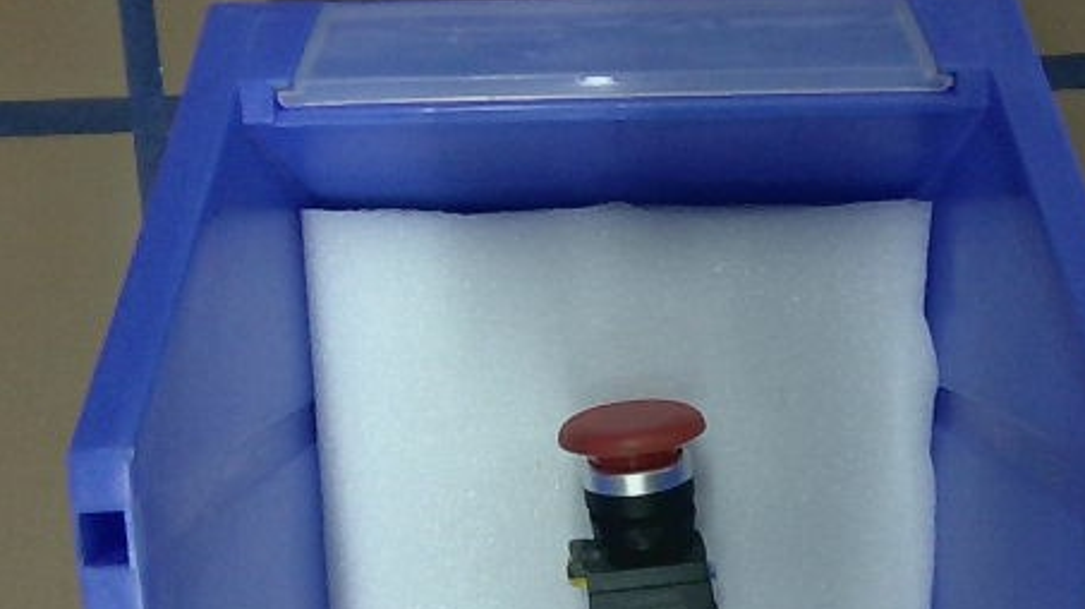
<question>Actual length of the red mushroom-capped push-button at <626, 435>, please.
A. 7.6 cm
B. 3.7 cm</question>
<answer>B.</answer>
<question>Find the depth of the red mushroom-capped push-button at <626, 435>.
A. 58.8 cm
B. 28.0 cm</question>
<answer>B.</answer>
